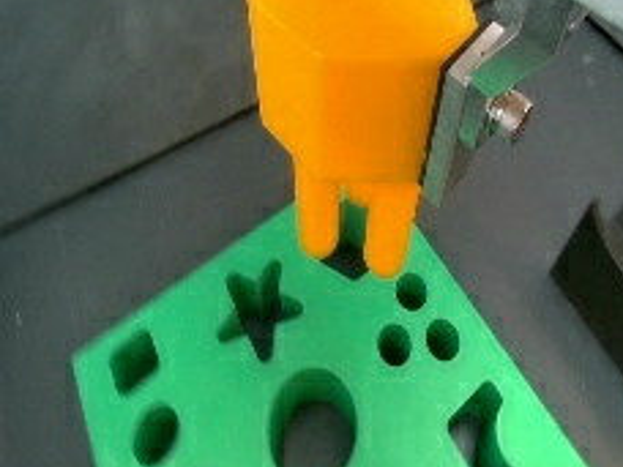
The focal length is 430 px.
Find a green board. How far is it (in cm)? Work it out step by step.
Location: (192, 397)
Opposite edges: (77, 370), (515, 370)
Apparent size = 515 - 77 = 438 px
Real size: about 27.5 cm
Depth = focal length * real size / apparent size = 430 * 27.5 / 438 = 27.0 cm
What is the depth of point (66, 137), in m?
0.379
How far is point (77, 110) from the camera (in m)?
0.380
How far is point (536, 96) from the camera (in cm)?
45.3
